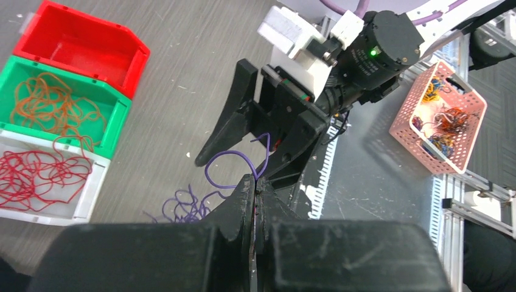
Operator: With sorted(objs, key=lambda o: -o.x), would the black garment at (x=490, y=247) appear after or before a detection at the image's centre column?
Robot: before
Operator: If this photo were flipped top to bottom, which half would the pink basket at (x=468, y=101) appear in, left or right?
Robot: right
